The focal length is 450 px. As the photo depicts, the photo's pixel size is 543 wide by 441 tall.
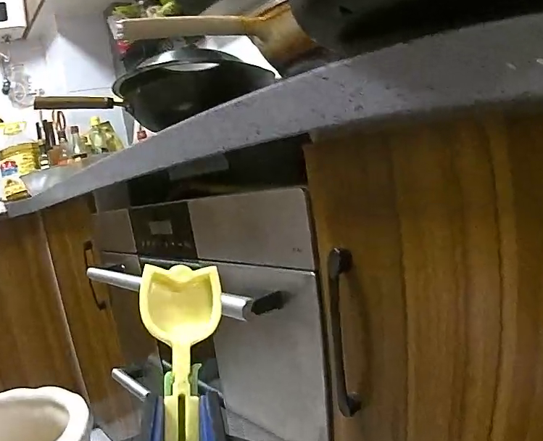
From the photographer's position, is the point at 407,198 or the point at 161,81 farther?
the point at 161,81

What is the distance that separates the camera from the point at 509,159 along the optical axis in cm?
24.7

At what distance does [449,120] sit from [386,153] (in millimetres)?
58

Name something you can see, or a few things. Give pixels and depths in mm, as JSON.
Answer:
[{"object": "yellow plastic spoon", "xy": [180, 304], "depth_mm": 143}]

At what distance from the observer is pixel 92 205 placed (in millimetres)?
854

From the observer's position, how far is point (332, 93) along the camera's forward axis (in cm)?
30.9

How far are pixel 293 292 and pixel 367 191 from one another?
137mm

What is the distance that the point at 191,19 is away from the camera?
56.6 cm

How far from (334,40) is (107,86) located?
1.538 meters

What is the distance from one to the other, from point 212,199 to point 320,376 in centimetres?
22.5

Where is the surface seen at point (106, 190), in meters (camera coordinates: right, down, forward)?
(-0.319, -0.065, 0.831)

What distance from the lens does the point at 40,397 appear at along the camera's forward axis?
0.151m

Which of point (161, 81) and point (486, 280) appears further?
point (161, 81)

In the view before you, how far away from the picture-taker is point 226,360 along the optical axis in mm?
546

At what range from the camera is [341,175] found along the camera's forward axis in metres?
0.355

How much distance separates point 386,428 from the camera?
35.6 cm

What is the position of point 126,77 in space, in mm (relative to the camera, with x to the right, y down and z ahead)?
(-297, -320, 900)

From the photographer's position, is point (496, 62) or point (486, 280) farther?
point (486, 280)
